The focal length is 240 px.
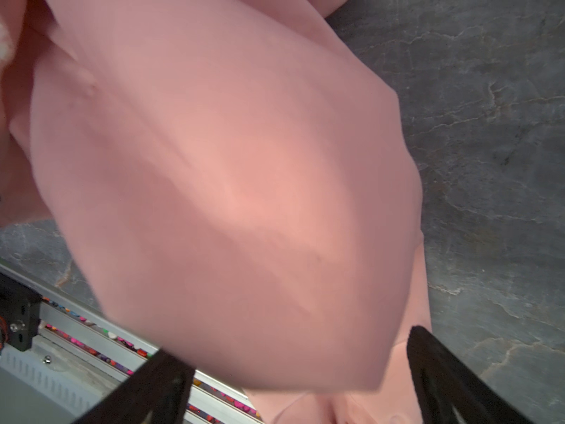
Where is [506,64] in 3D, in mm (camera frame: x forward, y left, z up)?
(137, -143, 88)

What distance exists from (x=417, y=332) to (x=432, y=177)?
0.12 meters

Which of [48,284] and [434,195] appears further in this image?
[48,284]

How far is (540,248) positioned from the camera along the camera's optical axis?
14.3cm

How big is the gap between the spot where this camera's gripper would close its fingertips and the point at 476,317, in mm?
148

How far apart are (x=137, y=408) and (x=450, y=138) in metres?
0.20

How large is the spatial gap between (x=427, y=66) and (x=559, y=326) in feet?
0.61

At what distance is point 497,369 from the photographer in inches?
6.32

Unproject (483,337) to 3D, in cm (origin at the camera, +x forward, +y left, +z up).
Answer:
(16.1, -14.5, -8.4)

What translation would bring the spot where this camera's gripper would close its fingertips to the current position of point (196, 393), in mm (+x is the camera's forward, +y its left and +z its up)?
(160, 93, -124)

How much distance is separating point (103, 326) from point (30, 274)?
0.11 metres

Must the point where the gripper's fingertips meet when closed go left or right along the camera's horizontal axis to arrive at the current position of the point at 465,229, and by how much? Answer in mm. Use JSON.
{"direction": "right", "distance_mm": 121}

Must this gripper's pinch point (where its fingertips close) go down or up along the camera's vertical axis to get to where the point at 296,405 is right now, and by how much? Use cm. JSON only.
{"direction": "down", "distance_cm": 6.7}

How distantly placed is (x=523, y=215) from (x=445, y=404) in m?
0.15

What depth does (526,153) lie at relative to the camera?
0.14m

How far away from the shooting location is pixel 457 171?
0.15m

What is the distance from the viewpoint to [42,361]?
0.32m

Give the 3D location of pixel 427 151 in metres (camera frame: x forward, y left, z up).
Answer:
(0.157, -0.102, 0.040)

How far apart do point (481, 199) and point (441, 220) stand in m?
0.03

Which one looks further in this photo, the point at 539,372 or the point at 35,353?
the point at 35,353

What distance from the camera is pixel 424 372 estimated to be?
2.79 inches

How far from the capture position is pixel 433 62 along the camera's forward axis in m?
0.15

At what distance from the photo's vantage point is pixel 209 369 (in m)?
0.07

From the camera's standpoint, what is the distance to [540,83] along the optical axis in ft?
0.43

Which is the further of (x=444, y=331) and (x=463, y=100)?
(x=444, y=331)
